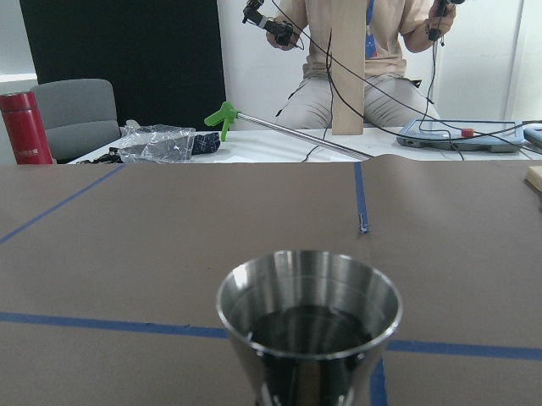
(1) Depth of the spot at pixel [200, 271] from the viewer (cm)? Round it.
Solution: 36 centimeters
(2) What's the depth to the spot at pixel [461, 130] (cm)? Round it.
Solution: 103 centimeters
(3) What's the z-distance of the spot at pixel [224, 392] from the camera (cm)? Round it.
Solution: 24 centimeters
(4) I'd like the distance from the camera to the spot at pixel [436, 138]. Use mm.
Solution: 998 millimeters
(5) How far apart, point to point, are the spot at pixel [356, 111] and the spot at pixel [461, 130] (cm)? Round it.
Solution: 28 centimeters
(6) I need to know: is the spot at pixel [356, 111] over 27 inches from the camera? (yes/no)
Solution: yes
